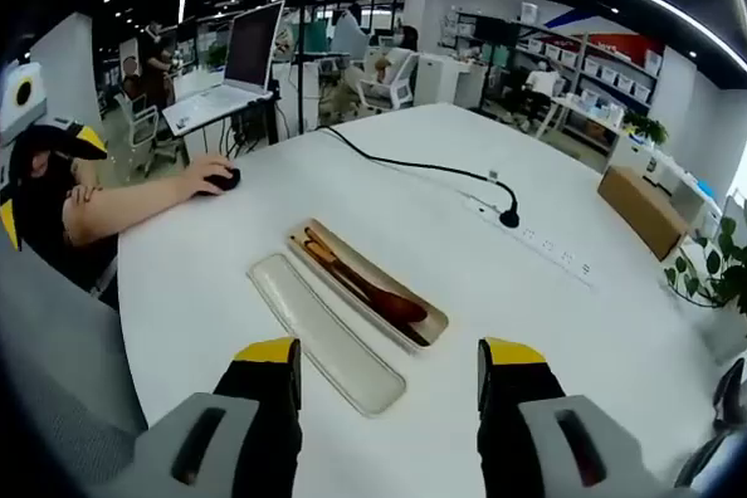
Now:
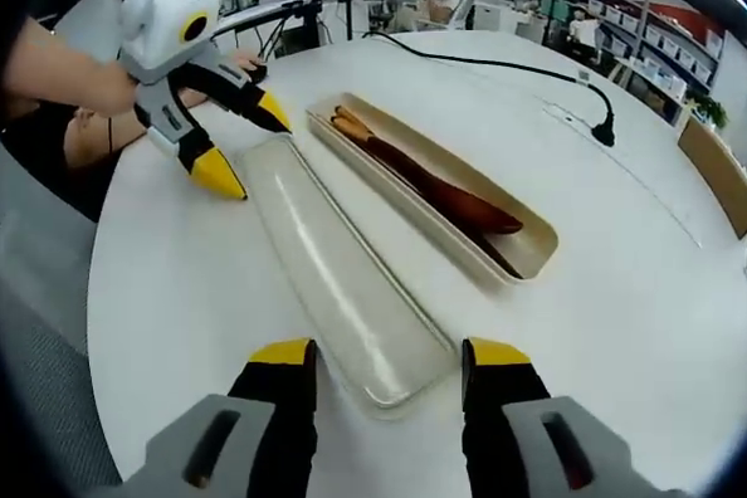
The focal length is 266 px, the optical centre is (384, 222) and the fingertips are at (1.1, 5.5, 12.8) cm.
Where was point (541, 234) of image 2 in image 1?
[438, 318]
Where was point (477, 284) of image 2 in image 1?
[403, 349]
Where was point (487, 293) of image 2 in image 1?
[408, 353]
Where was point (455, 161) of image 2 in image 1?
[388, 277]
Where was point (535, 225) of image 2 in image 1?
[436, 312]
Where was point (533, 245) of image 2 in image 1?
[436, 322]
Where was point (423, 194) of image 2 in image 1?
[368, 299]
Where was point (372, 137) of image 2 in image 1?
[335, 260]
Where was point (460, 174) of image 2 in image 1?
[391, 284]
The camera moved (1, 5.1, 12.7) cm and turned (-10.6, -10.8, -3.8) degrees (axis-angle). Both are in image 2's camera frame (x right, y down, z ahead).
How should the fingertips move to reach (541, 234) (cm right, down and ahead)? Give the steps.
Match in image 1: (438, 318)
Lens distortion: too large to triangulate
Depth by eye: about 13.8 cm
Right of the camera: about 9.3 cm
Down from the camera: about 0.7 cm
From the fingertips = (right, down, depth) - fingertips = (9.3, 0.7, 13.8) - (1.1, 5.5, 12.8) = (8.2, -4.8, 1.0) cm
Between the fingers? no
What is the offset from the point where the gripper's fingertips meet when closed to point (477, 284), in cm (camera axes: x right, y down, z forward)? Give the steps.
Match in image 1: (403, 349)
Lens distortion: too large to triangulate
Depth by eye: about 14.3 cm
Right of the camera: about 5.3 cm
Down from the camera: about 3.6 cm
From the fingertips = (right, down, depth) - fingertips = (5.3, 3.6, 14.3) - (1.1, 5.5, 12.8) = (4.2, -1.9, 1.5) cm
Between the fingers? no
